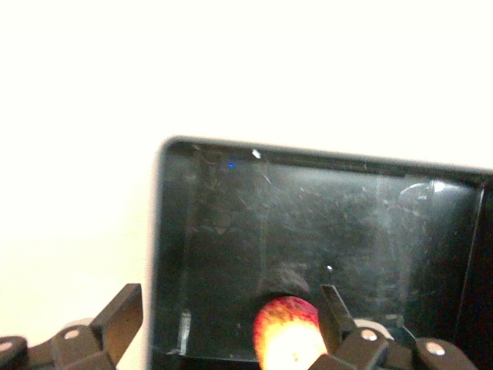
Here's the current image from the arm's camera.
**Question:** Swinging the camera left or right would put the box located at (158,230) closer to the centre of view. Which is it?
(1) right (2) left
**Answer:** (2) left

**Question:** If the left half of the photo were blacked out, could you still see the part of the box located at (158,230)?
(1) yes (2) no
**Answer:** (2) no

